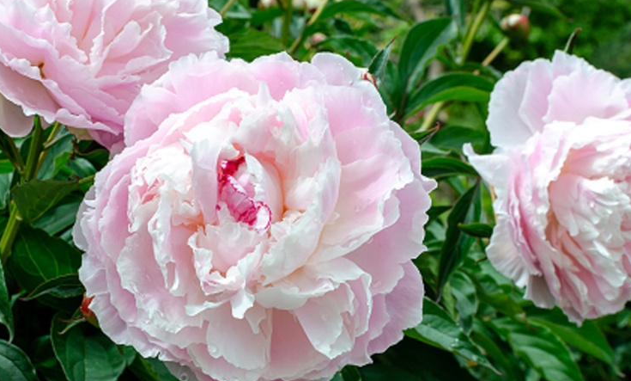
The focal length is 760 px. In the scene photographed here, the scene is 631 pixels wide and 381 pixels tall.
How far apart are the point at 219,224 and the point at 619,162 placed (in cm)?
33

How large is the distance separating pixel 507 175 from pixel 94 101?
31 cm

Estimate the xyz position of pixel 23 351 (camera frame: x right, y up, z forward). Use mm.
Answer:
(-203, -112, 528)

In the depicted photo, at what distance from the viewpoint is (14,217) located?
0.50 meters

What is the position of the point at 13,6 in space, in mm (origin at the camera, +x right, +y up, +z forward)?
(-150, 91, 379)

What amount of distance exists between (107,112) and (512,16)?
34.5 inches

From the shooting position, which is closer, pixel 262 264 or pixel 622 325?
pixel 262 264

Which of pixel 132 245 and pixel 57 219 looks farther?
pixel 57 219

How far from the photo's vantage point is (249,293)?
13.9 inches

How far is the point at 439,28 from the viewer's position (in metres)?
0.80

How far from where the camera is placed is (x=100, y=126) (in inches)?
15.4

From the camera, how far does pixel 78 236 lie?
393 millimetres

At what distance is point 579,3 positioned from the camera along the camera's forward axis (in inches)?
304

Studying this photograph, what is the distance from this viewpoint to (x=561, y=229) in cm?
57

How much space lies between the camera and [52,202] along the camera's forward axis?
465 mm

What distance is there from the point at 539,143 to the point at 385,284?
9.8 inches

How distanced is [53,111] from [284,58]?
123 millimetres

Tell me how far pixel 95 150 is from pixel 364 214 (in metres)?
0.20

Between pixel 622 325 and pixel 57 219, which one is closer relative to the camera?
pixel 57 219

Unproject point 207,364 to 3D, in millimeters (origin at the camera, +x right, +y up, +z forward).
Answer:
(-52, -83, 365)

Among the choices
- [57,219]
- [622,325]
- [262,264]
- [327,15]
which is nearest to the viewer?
[262,264]

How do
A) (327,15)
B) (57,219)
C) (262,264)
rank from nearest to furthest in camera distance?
1. (262,264)
2. (57,219)
3. (327,15)

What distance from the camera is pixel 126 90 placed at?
0.41 metres
